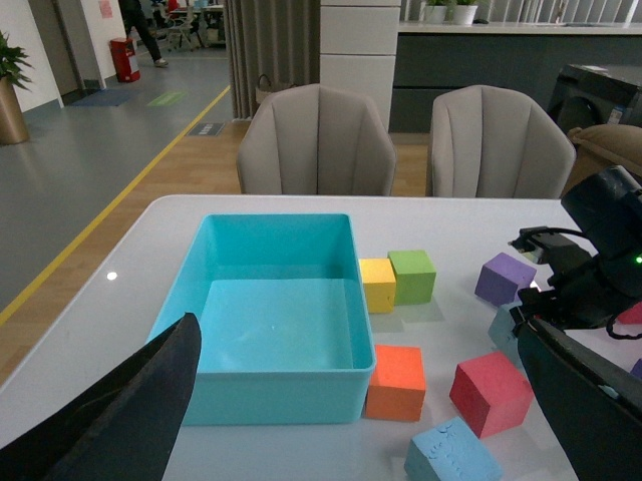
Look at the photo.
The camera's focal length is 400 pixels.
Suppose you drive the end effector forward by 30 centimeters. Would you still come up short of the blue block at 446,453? nope
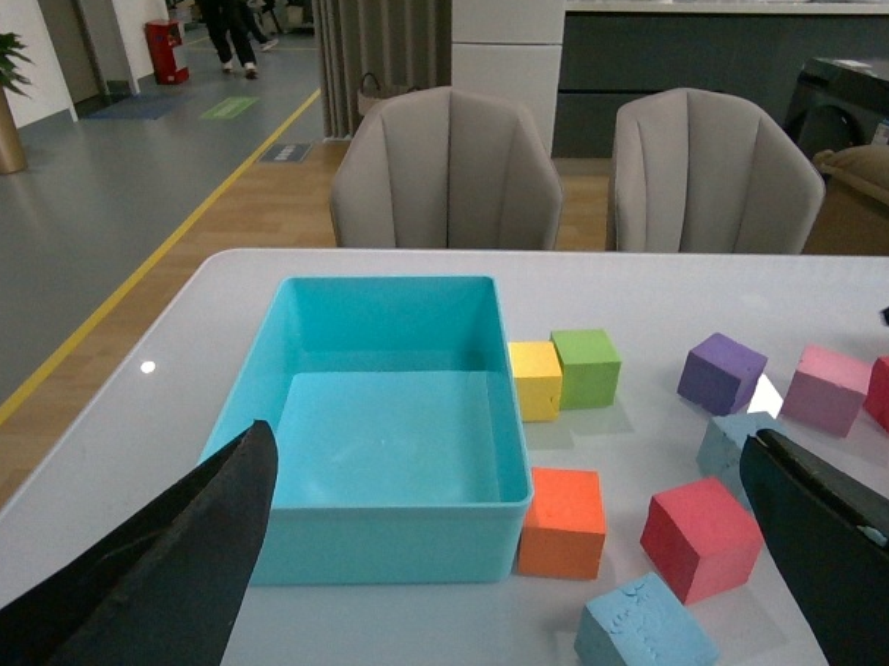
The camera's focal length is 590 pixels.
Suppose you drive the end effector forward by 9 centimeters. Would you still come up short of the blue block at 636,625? yep
